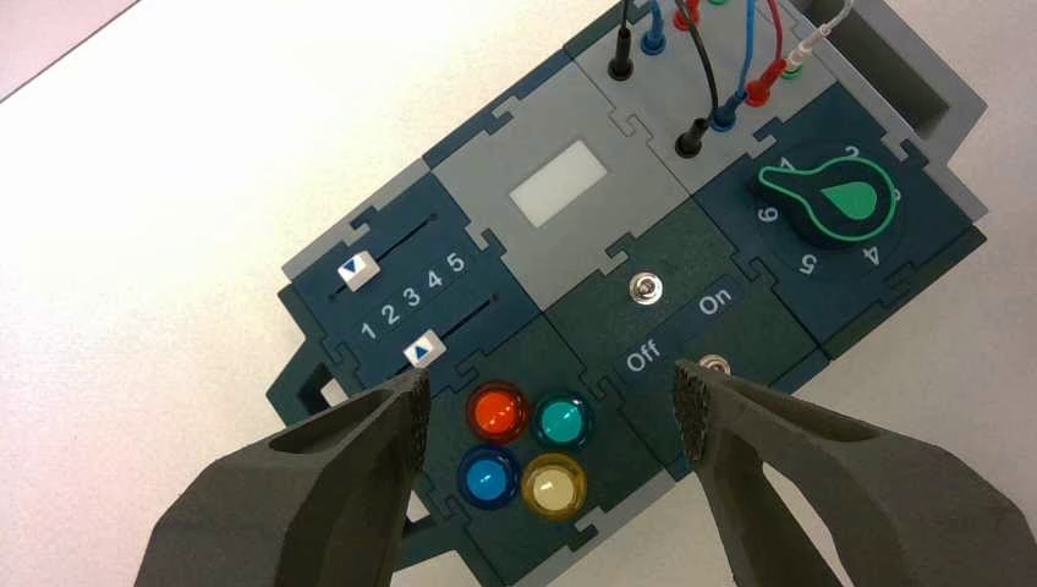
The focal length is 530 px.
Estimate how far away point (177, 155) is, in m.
0.41
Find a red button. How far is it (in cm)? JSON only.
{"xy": [498, 409], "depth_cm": 26.6}
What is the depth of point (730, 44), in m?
0.28
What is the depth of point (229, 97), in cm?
40.7
